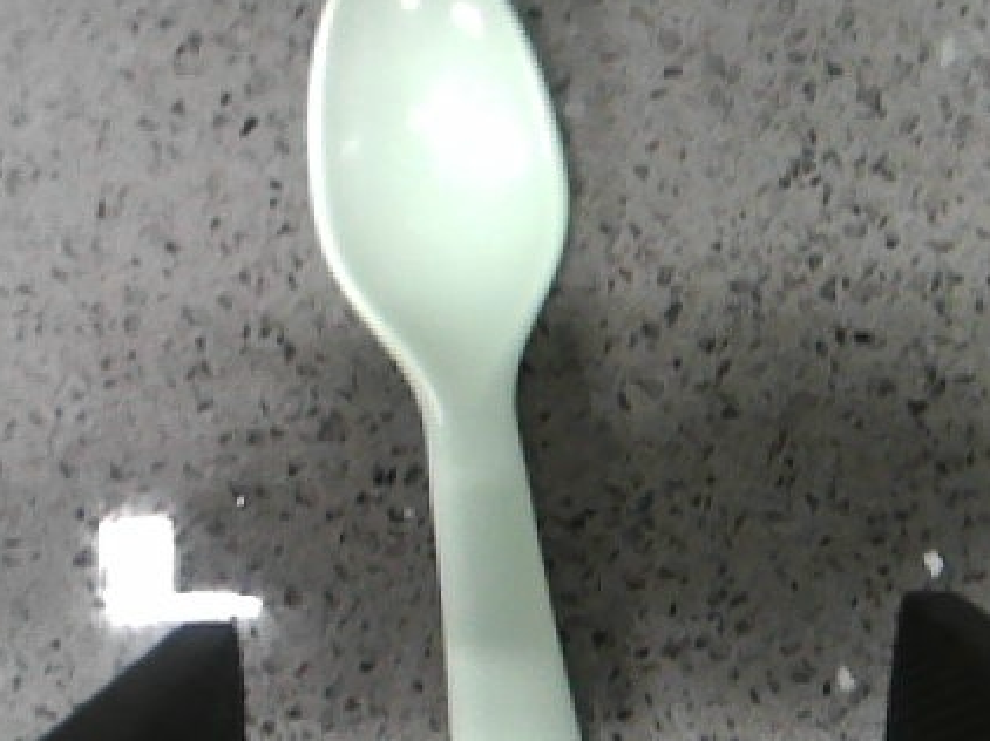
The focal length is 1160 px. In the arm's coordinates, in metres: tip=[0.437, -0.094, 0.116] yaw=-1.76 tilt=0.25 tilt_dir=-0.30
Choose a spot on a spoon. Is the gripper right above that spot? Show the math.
Spoon: at (435, 153)
Spot straight below the gripper: (553, 587)
Error right in the picture ~ -0.016 m
Error up in the picture ~ 0.056 m
Picture right, in the arm's axes = (cos(yaw), sin(yaw)) = (cos(-1.76), sin(-1.76)) = (-0.188, -0.982)
Picture up, in the arm's axes = (-sin(yaw), cos(yaw)) = (0.982, -0.188)
Move = error right * picture right + error up * picture up = -0.016 * (-0.188, -0.982) + 0.056 * (0.982, -0.188) = (0.058, 0.005) m
Goal = tip + move = (0.437, -0.094) + (0.058, 0.005) = (0.495, -0.089) m
Distance to move = sqrt(0.058**2 + 0.005**2) = 0.058 m
Lined up (within 0.02 m)? 0.058 >= 0.02, so no
